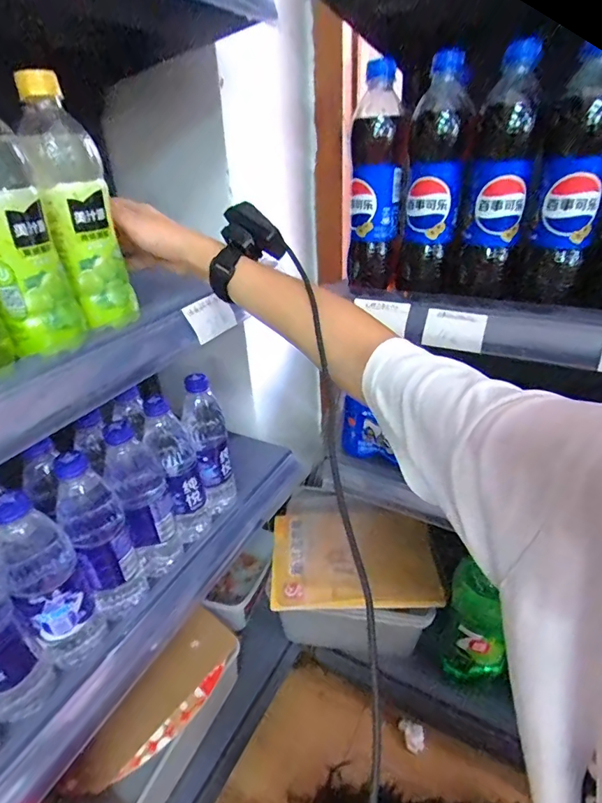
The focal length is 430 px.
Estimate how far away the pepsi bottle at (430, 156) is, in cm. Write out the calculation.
Endpoints: (455, 47), (413, 292)
True span ≈ 27.5 cm
Span in the image = √((455 - 413)² + (292 - 47)²) = 249 px
Distance from the camera = focal length × true span / span in the image = 430 × 27.5 / 249 = 47.5 cm
